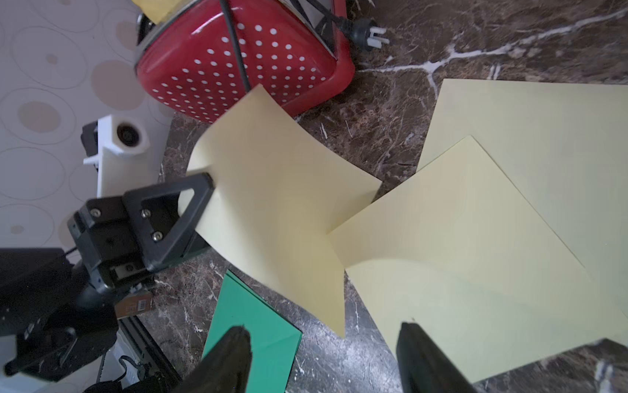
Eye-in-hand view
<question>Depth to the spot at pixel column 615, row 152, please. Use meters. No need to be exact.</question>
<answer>0.21 m</answer>
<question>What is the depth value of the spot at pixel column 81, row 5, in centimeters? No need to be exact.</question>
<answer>52 cm</answer>
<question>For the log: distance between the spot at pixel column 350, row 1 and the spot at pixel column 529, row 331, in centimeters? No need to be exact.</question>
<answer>45 cm</answer>
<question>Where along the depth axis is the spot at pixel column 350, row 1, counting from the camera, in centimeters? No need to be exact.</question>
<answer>38 cm</answer>
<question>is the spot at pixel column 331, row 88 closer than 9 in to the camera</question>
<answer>No</answer>
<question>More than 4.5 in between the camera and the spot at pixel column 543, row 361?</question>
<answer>Yes</answer>
